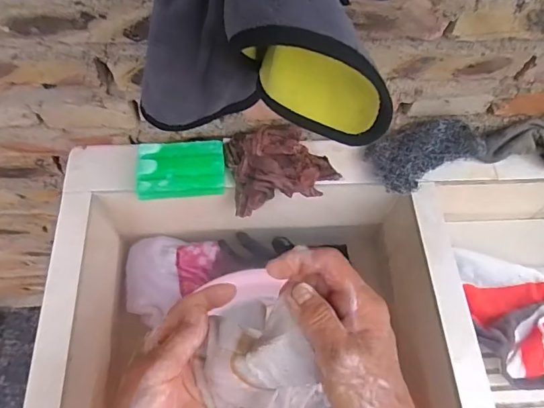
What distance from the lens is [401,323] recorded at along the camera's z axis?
581mm

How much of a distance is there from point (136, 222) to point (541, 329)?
0.537m

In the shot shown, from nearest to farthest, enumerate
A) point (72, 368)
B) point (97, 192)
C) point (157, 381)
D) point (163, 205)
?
point (157, 381) → point (72, 368) → point (97, 192) → point (163, 205)

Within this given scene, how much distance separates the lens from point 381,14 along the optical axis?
16.06 inches

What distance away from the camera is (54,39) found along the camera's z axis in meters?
0.407

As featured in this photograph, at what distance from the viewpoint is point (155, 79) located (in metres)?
0.307

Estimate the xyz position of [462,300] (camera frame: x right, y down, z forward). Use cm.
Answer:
(21.3, 10.9, 49.0)

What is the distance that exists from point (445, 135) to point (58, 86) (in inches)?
17.83

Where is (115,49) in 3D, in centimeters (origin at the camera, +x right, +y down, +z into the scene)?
(-15.3, -15.1, 42.8)

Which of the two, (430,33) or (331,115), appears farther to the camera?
(430,33)

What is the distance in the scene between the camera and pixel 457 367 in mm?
455

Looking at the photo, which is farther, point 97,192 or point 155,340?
point 97,192

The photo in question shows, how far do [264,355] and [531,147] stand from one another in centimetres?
48.0

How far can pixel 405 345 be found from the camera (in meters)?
0.568

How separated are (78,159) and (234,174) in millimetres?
195

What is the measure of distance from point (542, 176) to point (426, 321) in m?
0.259

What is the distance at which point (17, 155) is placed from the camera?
0.564 metres

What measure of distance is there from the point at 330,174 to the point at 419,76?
0.508 feet

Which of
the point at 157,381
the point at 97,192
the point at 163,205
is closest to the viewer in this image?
the point at 157,381

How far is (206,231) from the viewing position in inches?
24.87

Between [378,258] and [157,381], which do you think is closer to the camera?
[157,381]

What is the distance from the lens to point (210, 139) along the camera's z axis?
0.557 m

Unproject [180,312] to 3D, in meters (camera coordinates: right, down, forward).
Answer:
(-0.068, 0.080, 0.324)
